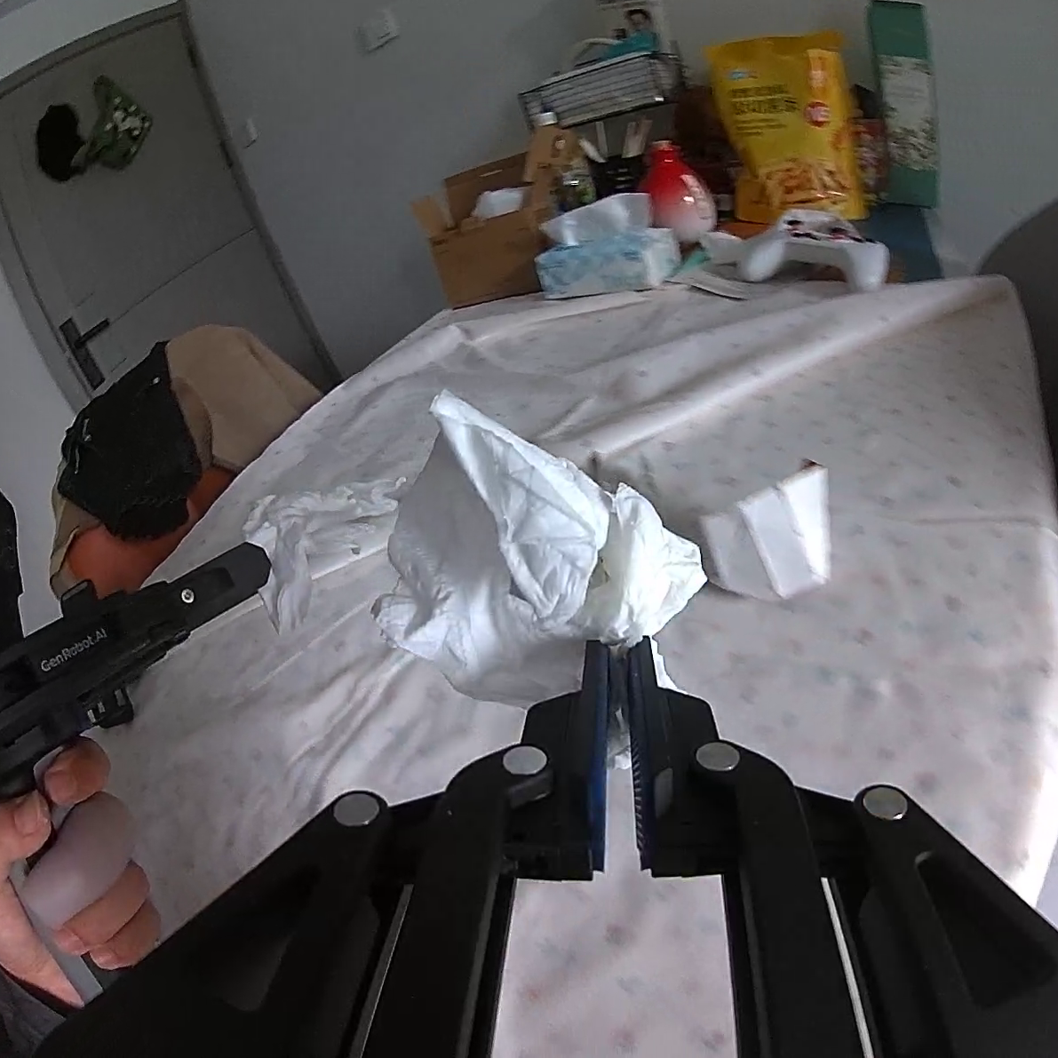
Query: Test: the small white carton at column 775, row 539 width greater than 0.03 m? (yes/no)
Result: Yes
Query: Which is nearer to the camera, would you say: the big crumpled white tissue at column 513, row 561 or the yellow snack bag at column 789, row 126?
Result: The big crumpled white tissue
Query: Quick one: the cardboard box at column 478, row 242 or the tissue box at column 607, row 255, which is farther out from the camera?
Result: The cardboard box
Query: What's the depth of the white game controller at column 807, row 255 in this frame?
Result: 47.1 cm
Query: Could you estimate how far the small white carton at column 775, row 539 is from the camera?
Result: 23.2 cm
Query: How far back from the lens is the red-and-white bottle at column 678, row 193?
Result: 59.3 cm
